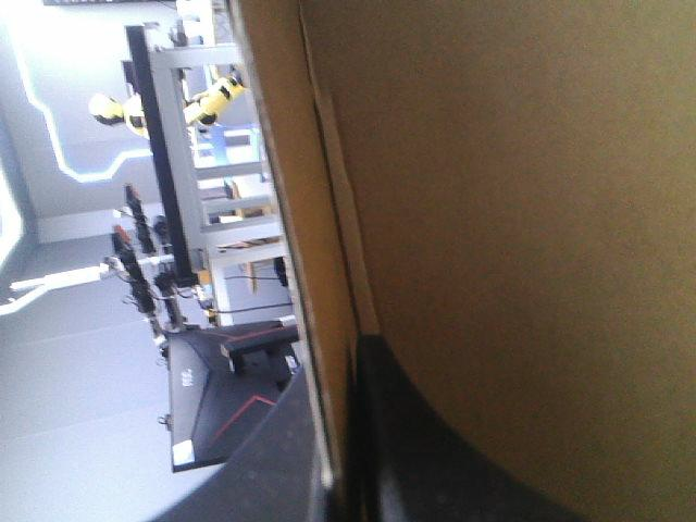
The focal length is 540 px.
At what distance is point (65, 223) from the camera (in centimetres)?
432.8

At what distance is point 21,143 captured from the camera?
13.147 ft

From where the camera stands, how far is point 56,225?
4321 millimetres

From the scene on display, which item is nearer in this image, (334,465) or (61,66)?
(334,465)

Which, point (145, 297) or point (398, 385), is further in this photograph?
point (145, 297)

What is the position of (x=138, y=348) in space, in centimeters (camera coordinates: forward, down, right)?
(378.9, 80.2, -143.4)

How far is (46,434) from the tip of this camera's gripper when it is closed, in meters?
3.610

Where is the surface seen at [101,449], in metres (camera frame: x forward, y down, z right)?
(3.041, 1.208, -1.353)

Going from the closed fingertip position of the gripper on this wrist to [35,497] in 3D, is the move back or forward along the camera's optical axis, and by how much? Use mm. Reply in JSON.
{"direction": "forward", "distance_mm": 2643}

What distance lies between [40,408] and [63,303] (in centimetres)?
108.3

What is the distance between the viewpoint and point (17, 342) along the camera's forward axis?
3.751 metres

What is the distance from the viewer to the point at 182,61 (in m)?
1.681

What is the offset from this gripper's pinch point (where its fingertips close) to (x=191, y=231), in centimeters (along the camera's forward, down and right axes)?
(165.5, -4.1, -50.1)

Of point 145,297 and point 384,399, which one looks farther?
point 145,297

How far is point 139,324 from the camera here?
4013 millimetres

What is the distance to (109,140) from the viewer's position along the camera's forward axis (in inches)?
161.69

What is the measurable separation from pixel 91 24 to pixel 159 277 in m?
2.659

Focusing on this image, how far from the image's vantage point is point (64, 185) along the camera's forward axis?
4.197m

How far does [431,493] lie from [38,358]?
418.4cm

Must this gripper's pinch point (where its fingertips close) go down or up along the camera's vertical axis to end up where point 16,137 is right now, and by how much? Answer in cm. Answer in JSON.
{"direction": "up", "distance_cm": 74.1}

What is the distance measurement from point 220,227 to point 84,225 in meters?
3.013

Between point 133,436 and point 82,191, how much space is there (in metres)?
2.042

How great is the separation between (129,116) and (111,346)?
1.681 meters

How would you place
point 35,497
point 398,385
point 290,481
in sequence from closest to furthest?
1. point 290,481
2. point 398,385
3. point 35,497

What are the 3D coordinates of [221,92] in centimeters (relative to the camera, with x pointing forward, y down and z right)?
(304.1, -79.7, -68.9)

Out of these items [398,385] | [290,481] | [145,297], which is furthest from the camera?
[145,297]

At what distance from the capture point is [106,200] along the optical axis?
14.115 ft
